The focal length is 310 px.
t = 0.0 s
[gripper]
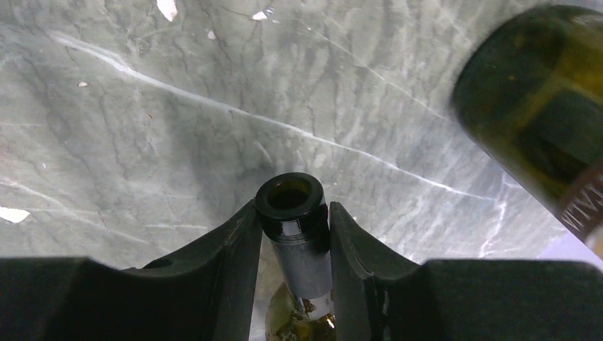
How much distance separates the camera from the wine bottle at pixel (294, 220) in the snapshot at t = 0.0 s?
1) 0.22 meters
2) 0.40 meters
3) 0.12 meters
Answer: 3)
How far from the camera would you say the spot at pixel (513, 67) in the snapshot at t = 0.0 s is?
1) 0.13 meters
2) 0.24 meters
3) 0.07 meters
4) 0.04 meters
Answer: 1)
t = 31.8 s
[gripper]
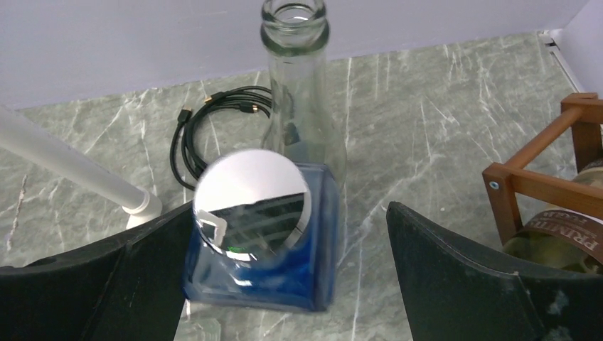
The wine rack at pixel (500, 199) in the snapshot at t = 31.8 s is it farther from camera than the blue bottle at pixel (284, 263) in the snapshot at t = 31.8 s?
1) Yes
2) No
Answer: 1)
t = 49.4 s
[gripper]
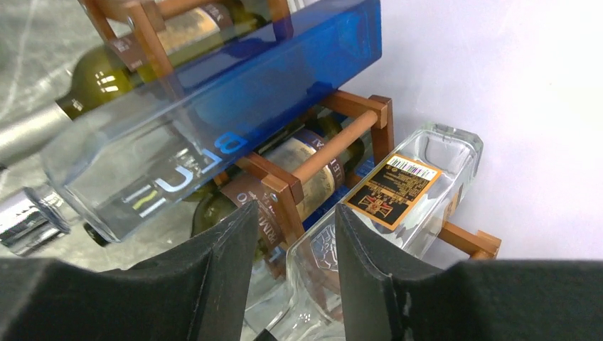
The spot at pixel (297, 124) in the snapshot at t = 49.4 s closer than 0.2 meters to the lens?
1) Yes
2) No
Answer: 2)
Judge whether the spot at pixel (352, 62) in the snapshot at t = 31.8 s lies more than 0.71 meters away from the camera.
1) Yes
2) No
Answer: 2)
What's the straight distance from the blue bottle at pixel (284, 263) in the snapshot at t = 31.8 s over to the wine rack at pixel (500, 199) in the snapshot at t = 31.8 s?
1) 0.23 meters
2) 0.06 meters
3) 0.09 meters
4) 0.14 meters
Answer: 1)
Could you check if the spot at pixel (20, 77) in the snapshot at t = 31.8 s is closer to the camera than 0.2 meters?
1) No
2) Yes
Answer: 1)
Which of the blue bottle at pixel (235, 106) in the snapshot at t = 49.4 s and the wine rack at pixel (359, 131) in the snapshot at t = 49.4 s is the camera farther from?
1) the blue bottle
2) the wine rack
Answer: 2)
